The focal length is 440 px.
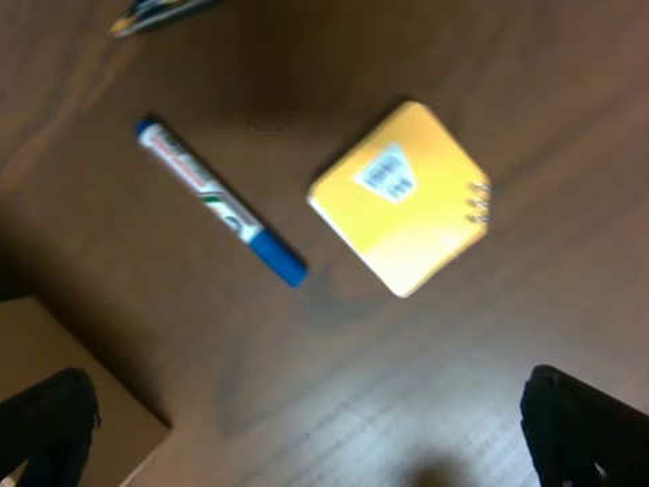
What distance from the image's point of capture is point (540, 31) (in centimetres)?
24.9

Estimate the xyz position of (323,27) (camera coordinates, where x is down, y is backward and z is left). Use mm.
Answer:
(-128, -260, 1)

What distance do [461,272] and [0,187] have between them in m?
0.306

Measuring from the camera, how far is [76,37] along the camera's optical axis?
27.5 centimetres

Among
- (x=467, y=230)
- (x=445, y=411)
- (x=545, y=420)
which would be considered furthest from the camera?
(x=445, y=411)

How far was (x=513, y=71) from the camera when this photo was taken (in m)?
0.252

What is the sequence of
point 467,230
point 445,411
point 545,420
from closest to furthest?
1. point 545,420
2. point 467,230
3. point 445,411

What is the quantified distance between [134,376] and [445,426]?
0.200 meters

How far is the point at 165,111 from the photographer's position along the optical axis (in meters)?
0.272

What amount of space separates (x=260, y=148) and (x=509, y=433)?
226 mm

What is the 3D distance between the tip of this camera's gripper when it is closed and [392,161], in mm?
174

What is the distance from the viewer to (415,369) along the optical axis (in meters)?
0.266

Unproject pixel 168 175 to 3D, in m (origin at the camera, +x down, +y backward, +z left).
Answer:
(-0.043, -0.275, 0.099)

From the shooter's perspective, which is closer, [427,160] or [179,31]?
[427,160]

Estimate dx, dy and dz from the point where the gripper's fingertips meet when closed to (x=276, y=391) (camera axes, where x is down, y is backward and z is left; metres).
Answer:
(0.059, -0.181, 0.026)

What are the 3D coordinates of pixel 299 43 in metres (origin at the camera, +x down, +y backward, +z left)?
(-0.120, -0.262, 0.015)

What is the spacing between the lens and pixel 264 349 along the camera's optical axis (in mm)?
275

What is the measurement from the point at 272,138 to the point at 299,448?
0.194m

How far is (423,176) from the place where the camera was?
0.795 ft

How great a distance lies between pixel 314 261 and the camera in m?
0.269

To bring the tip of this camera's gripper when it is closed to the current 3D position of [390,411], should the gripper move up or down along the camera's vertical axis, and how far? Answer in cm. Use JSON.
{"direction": "down", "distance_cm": 6.8}

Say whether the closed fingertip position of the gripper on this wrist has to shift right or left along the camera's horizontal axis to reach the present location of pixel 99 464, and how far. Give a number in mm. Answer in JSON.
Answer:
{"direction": "left", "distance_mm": 113}

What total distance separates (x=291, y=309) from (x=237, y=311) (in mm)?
35

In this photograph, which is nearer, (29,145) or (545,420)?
(545,420)

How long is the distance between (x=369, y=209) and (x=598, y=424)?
17.8 cm

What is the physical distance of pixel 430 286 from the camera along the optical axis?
26.3cm
